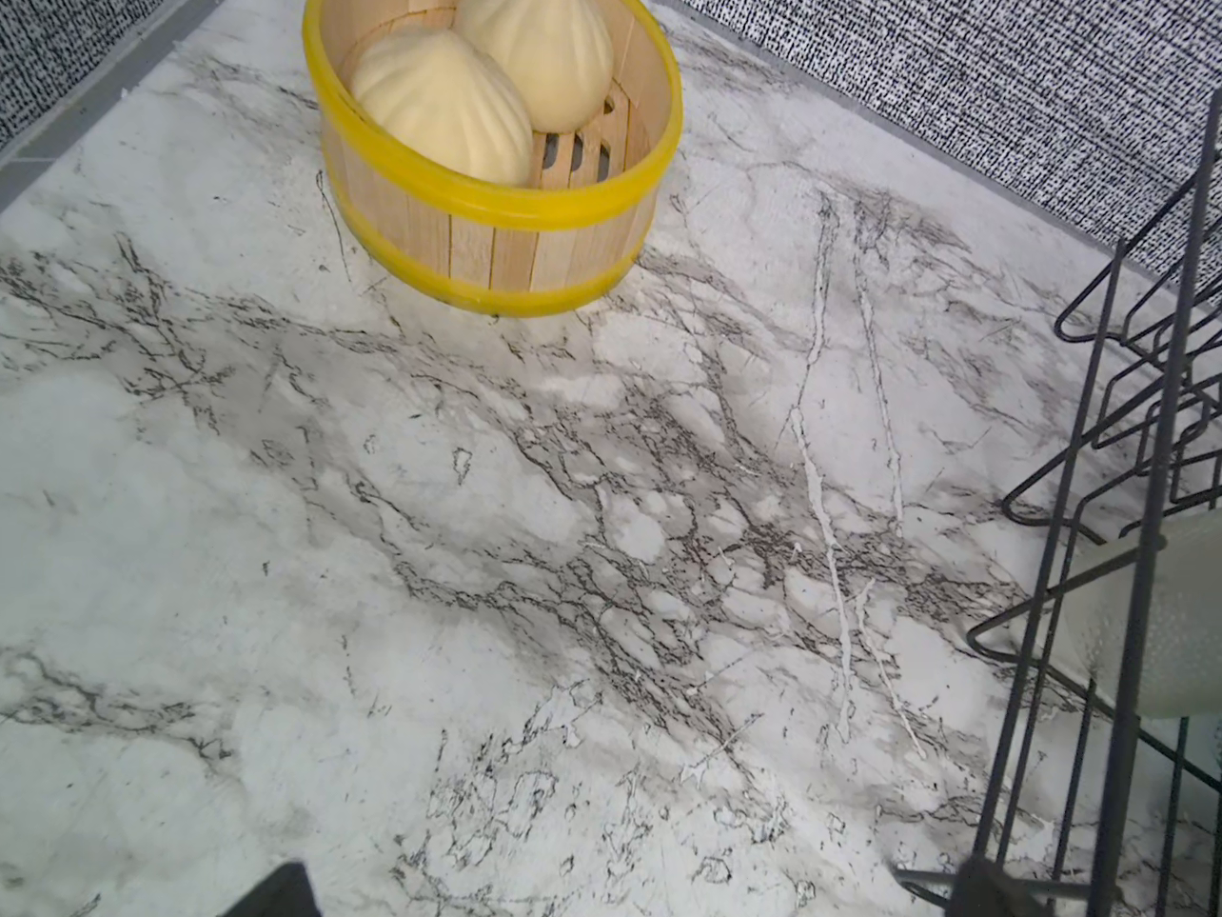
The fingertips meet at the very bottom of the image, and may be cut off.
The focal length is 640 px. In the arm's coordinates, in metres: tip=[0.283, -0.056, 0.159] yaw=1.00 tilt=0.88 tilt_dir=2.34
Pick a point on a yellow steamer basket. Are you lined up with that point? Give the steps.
Yellow steamer basket: at (520, 251)
Going straight down, the gripper lands at: (507, 848)
Error right in the picture ≈ -0.014 m (measured parallel to the ground, though from here the point appears right of the landing spot)
Error up in the picture ≈ 0.219 m
Picture right, in the arm's axes = (cos(yaw), sin(yaw)) = (cos(1.00), sin(1.00)) = (0.540, 0.841)
Picture up, in the arm's axes = (-sin(yaw), cos(yaw)) = (-0.841, 0.540)
Move = error right × picture right + error up × picture up = -0.014 × (0.540, 0.841) + 0.219 × (-0.841, 0.540) = (-0.192, 0.106) m
Goal = tip + move = (0.283, -0.056) + (-0.192, 0.106) = (0.091, 0.050) m
Length of the move = √((-0.192)² + 0.106²) = 0.219 m
Lined up (within 0.02 m)? 0.219 ≥ 0.02, so no
